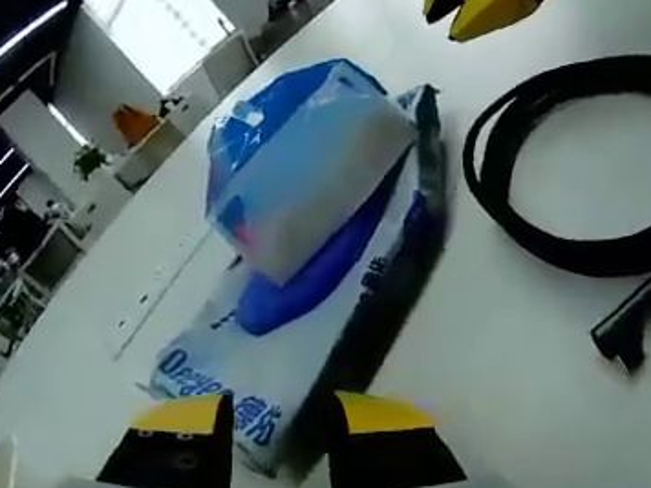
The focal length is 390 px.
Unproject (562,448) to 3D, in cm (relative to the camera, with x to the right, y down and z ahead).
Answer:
(6.6, 5.7, 8.1)

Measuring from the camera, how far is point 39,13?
2.935m

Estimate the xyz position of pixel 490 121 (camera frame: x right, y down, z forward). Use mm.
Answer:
(94, -67, 197)

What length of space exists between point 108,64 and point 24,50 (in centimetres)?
133.2

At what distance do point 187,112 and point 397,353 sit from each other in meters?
3.547

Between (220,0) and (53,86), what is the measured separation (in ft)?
14.127

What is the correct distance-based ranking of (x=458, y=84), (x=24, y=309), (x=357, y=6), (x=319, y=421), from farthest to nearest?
1. (x=24, y=309)
2. (x=357, y=6)
3. (x=458, y=84)
4. (x=319, y=421)

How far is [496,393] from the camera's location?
0.347ft

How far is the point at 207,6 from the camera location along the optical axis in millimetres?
2875

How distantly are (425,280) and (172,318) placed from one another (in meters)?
0.199

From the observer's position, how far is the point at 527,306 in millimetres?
119

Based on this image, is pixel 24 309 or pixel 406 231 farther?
pixel 24 309

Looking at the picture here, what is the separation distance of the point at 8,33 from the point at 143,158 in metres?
2.329

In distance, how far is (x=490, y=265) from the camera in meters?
0.140

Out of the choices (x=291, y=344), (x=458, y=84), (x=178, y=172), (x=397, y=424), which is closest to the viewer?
(x=397, y=424)

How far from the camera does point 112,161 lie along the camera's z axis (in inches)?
130.19

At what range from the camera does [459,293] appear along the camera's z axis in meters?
0.141

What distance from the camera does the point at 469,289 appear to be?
0.140 m

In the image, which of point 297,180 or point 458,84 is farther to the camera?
point 458,84

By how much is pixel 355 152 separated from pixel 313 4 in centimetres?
227.6

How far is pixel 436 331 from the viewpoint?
0.448 feet

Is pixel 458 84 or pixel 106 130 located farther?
pixel 106 130

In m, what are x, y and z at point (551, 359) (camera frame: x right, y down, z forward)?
(0.070, 0.036, 0.101)
